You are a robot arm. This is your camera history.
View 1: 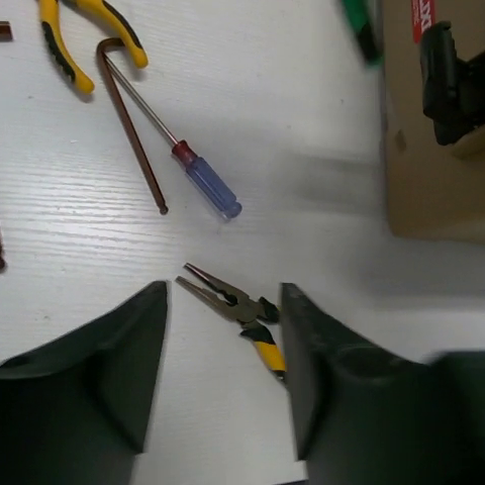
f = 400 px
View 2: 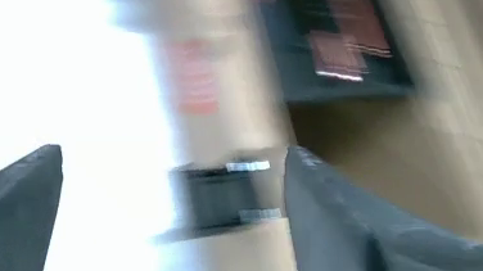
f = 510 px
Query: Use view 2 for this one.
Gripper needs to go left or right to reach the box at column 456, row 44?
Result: right
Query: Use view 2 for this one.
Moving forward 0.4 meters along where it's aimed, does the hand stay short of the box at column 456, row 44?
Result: no
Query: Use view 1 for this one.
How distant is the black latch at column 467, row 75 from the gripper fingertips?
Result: 0.239 meters
